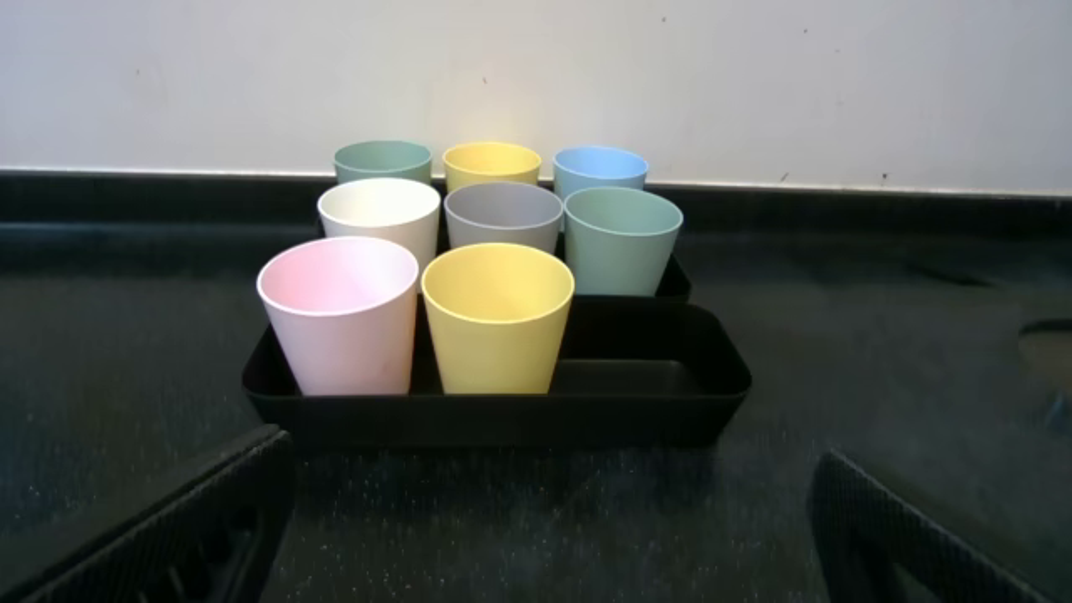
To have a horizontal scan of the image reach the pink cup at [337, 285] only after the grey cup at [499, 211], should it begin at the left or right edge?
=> right
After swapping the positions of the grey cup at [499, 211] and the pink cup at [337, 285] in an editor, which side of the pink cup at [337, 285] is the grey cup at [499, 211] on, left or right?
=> left
